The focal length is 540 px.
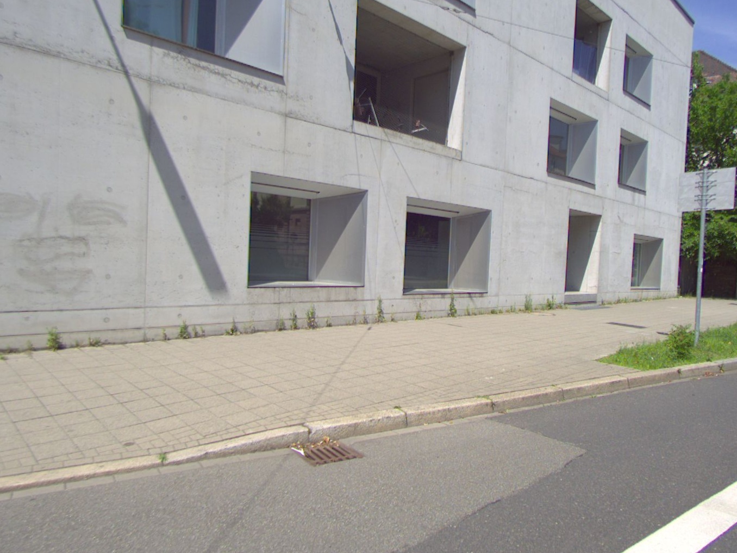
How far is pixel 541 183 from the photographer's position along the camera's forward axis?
15.8 metres

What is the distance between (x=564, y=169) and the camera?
1929cm

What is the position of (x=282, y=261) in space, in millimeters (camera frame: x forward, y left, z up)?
(10462, 1644, 286)

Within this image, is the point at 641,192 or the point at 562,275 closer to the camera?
the point at 562,275

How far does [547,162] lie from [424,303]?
6553mm

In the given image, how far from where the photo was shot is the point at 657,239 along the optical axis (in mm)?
22818

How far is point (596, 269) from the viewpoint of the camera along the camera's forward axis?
1890 cm

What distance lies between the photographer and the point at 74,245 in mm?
7477

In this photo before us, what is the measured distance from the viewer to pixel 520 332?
10.8 metres

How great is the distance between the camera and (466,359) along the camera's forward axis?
7928 millimetres

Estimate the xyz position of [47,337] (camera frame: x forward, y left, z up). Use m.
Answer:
(7.30, 4.30, -0.79)

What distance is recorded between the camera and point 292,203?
13229mm

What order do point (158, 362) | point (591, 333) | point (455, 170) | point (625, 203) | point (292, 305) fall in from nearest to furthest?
1. point (158, 362)
2. point (292, 305)
3. point (591, 333)
4. point (455, 170)
5. point (625, 203)

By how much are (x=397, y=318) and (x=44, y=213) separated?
23.0 ft

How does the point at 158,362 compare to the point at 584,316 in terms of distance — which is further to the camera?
the point at 584,316

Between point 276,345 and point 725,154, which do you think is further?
point 725,154

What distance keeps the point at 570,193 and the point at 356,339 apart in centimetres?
1085

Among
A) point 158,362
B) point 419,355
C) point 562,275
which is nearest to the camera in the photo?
point 158,362

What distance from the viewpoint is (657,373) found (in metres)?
7.79

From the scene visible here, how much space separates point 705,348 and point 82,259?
10460mm

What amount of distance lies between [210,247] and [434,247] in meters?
6.24

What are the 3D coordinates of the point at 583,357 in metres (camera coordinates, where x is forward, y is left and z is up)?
(8.55, -3.43, -1.25)

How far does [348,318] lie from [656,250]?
17596mm
